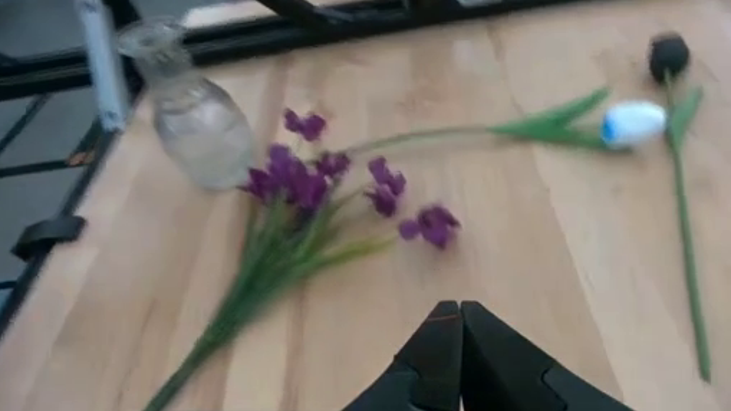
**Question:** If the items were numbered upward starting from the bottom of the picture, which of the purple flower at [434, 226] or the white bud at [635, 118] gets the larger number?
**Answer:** The white bud.

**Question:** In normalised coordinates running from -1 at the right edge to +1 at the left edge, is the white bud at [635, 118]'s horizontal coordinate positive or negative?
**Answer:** Negative.

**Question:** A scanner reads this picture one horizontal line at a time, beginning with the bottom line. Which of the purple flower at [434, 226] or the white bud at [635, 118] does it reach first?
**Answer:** The purple flower.

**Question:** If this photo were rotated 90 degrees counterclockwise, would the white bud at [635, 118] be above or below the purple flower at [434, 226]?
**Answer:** Above.

